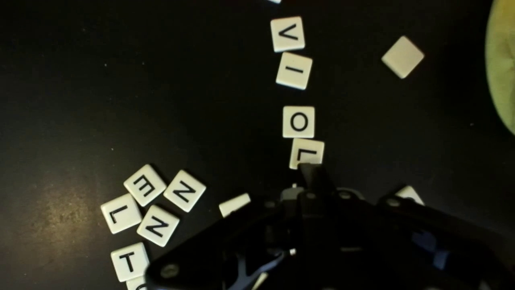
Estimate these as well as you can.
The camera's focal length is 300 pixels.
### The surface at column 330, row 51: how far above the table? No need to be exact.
approximately 0.00 m

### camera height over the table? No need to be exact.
approximately 0.18 m

